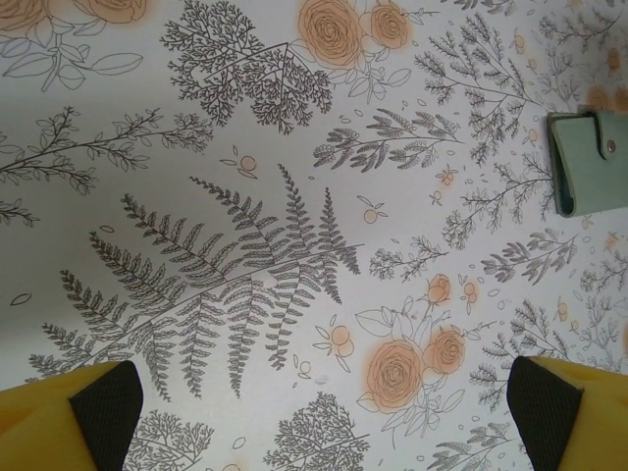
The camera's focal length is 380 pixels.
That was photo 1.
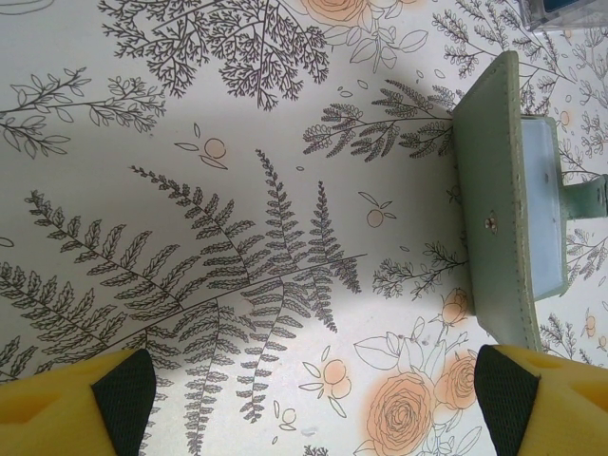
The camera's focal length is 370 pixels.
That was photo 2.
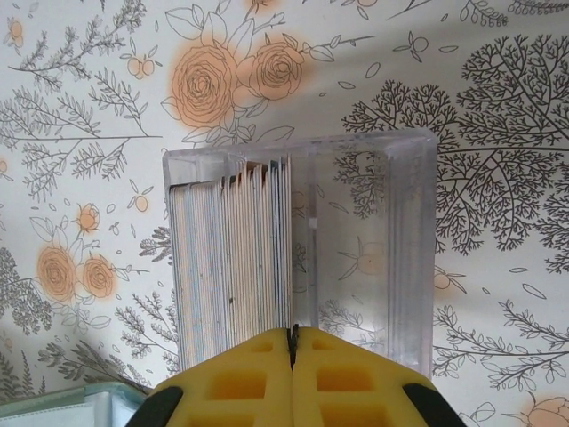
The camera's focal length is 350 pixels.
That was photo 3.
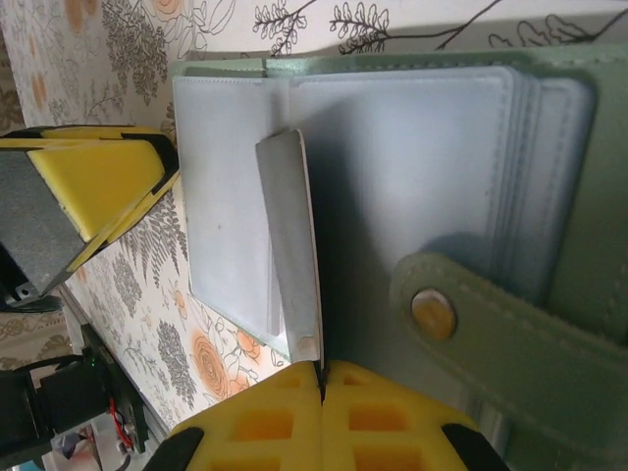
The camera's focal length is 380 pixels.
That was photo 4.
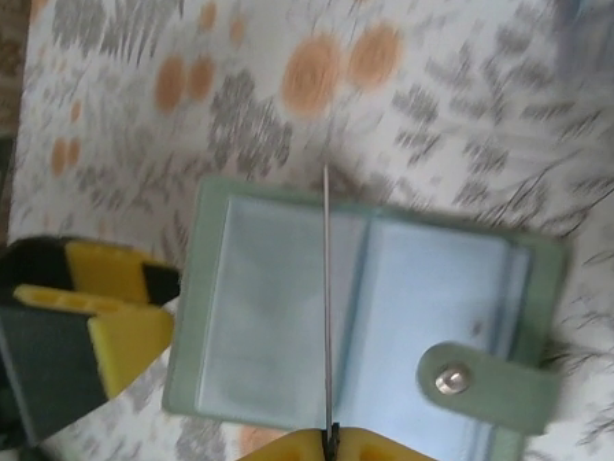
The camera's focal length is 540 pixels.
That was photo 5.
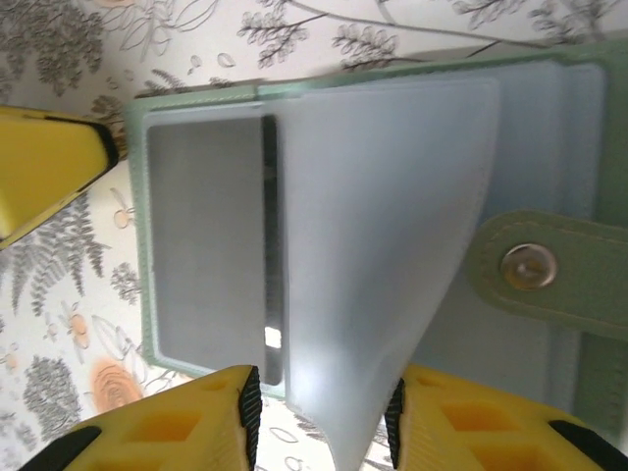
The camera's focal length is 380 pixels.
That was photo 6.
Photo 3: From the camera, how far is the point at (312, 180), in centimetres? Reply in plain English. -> Its depth is about 16.0 centimeters.
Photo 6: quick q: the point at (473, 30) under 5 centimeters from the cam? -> no
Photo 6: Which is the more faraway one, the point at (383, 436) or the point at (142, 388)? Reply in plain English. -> I think the point at (142, 388).
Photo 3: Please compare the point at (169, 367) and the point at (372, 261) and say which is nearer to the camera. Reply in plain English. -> Pretty sure it's the point at (372, 261).
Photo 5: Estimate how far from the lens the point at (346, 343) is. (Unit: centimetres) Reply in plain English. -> The depth is 22.4 centimeters.
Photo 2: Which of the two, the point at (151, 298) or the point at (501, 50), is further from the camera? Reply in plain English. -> The more distant is the point at (501, 50).
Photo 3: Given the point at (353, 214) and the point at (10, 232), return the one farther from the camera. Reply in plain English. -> The point at (10, 232) is further away.
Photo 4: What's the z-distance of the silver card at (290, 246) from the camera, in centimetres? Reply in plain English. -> Looks like 9.6 centimeters.
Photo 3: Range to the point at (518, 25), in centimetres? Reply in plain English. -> Around 12.5 centimeters.
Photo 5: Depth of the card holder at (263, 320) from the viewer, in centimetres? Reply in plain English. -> The camera is 21.6 centimeters from the card holder at (263, 320).
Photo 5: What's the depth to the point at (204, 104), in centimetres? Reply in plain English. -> Depth: 34.5 centimeters.
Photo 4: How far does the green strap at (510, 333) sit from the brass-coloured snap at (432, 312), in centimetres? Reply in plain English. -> That's roughly 1.3 centimeters.
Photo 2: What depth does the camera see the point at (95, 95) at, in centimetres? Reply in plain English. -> 11.5 centimeters or so.
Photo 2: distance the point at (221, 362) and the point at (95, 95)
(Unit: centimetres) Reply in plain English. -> My estimate is 9.8 centimeters.
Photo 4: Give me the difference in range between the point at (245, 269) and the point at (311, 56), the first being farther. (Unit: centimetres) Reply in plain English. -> Estimated 3.0 centimeters.
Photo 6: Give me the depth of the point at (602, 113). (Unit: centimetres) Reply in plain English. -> Approximately 8.3 centimeters.
